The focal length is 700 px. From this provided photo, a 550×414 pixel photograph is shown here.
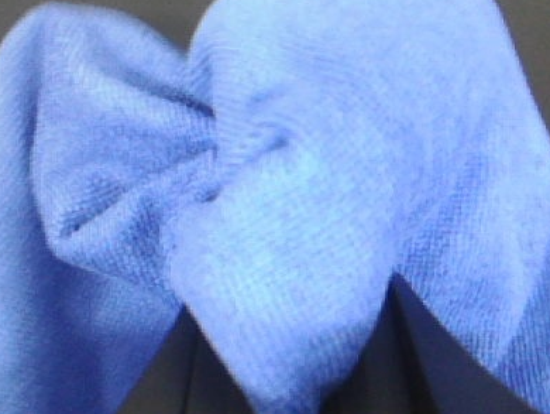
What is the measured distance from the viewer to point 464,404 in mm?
77

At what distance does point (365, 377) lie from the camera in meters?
0.088

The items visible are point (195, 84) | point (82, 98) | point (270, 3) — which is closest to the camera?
point (270, 3)

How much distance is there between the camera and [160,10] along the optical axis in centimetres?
18.5

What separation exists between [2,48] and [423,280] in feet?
0.376

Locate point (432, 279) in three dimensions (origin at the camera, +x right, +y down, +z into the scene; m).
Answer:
(0.034, 0.015, 0.150)

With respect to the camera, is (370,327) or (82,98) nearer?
(370,327)

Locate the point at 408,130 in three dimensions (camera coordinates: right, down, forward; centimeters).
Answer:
(2.2, -1.3, 11.3)

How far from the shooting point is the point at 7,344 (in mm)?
159

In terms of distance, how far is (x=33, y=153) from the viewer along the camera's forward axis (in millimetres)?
161

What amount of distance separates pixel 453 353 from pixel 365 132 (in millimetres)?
34

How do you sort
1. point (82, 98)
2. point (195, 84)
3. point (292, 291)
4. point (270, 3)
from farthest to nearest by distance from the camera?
point (82, 98), point (195, 84), point (270, 3), point (292, 291)

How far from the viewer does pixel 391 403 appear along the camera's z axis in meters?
0.085

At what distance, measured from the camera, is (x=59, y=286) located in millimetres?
165

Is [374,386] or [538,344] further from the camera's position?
[538,344]

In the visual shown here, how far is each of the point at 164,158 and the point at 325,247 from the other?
69mm

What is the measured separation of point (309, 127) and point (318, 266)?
21 millimetres

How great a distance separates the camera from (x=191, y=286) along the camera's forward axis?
3.51 inches

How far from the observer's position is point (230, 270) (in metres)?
0.088

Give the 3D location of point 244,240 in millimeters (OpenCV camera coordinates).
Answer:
(-4, 4, 89)

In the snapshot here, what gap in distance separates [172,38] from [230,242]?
0.111 meters

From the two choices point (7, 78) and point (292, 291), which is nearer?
point (292, 291)

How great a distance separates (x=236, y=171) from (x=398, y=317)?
0.030 metres
